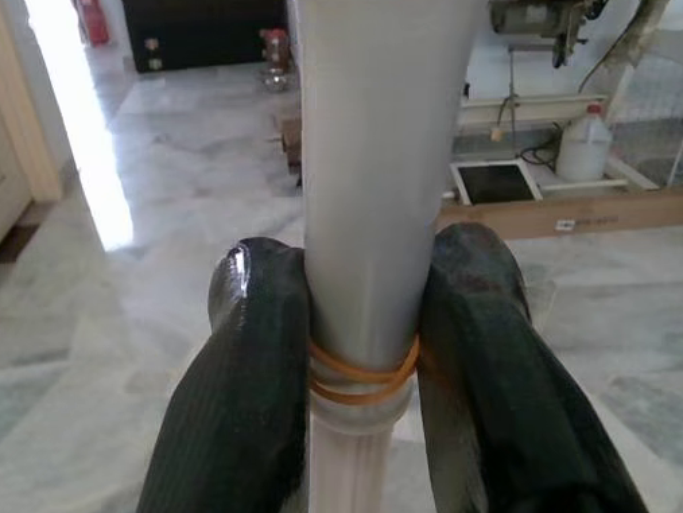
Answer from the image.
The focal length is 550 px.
How far do you reckon point (363, 482) is from point (6, 405) in centimetres?

Roughly 116.9 cm

How far does point (309, 144) lie from the point of view of this shot in centimetres?

Roughly 7.5 cm

Which is farther away in this picture, point (363, 482) or point (6, 405)?

Point (6, 405)

which of point (134, 364) and point (398, 368) does the camera see from farther away

Point (134, 364)

distance from camera to point (387, 150) in centimetres?

Roughly 7.0 cm

